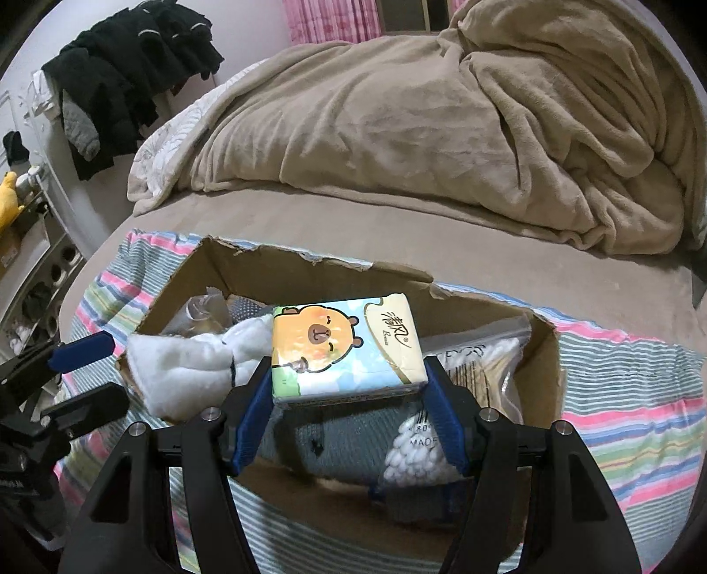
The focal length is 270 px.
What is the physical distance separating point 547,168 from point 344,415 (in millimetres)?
315

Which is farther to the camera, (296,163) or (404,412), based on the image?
(296,163)

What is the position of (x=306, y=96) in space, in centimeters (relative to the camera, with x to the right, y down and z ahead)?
(-6.6, -29.5, 33.5)

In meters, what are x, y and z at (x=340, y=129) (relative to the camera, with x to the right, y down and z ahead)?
(-0.011, -0.206, 0.308)

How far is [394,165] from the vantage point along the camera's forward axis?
309 millimetres

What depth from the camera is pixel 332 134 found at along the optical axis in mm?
313

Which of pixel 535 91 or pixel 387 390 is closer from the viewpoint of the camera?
pixel 387 390

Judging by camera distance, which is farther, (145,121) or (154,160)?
(145,121)

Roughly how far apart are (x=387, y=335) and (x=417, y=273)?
1.64 inches

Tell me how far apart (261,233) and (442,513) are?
35.5 cm

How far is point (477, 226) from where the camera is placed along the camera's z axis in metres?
0.305

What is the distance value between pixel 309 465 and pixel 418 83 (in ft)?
1.278

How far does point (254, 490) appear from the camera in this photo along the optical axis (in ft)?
0.285

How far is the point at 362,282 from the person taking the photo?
156 millimetres

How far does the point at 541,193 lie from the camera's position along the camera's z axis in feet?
0.790

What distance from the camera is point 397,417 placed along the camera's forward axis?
11.2cm

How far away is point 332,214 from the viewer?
353mm

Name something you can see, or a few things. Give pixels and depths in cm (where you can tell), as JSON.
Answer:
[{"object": "yellow toy", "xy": [9, 199]}, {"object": "white sock", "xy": [177, 375], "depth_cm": 10.2}, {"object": "torn cardboard box", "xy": [309, 270], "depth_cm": 16.9}, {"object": "cartoon capybara", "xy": [345, 349], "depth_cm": 11.0}]
